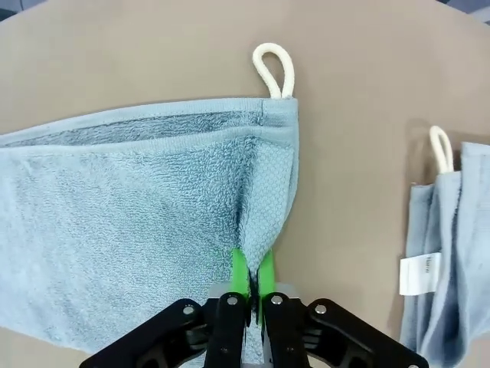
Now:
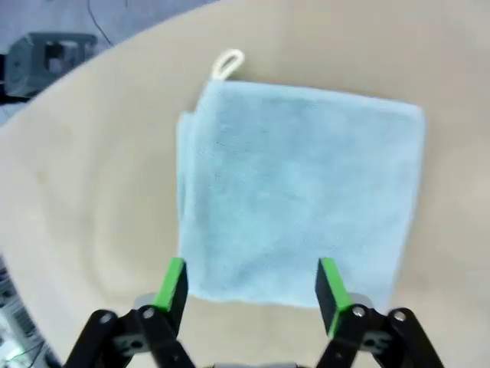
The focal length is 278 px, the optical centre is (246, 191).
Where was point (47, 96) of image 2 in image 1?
out of view
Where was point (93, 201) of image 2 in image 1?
out of view
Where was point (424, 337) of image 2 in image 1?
on the gripper
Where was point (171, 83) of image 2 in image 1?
out of view
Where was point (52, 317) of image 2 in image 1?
out of view
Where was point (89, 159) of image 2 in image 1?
out of view
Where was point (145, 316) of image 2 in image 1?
on the gripper
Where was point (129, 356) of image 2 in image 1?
on the gripper
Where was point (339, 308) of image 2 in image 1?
on the gripper
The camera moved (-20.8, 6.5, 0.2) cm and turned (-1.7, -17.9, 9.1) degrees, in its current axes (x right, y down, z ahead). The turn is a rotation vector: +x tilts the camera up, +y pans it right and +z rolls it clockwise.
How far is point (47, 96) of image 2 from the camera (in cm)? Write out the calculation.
In image 1: out of view, so can't triangulate
Estimated depth ≈ 26.3 cm
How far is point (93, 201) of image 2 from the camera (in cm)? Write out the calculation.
In image 1: out of view, so can't triangulate
Estimated depth ≈ 28.3 cm
